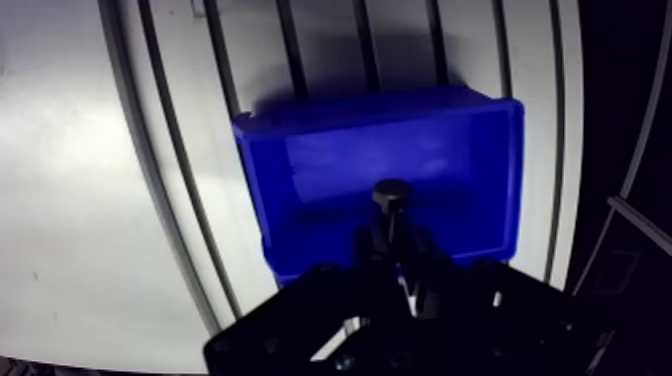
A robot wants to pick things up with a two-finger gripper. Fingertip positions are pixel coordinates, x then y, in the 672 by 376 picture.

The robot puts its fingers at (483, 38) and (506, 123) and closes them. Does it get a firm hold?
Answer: No

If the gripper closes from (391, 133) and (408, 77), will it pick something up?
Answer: Yes

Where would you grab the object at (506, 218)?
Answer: [[369, 85], [374, 131]]

